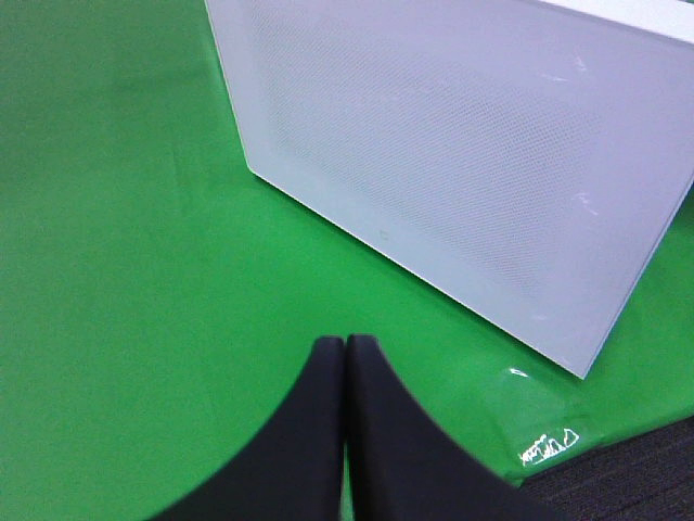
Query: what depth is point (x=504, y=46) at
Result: 25.4 cm.
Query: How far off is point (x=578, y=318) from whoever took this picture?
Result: 32.5 cm.
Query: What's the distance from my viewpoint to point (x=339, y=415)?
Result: 9.1 cm.
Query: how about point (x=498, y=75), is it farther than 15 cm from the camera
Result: Yes.
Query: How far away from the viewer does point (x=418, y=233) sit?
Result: 39.4 cm.
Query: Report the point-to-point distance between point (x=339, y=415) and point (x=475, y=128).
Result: 23.4 cm.
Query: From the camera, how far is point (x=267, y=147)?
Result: 48.1 cm.
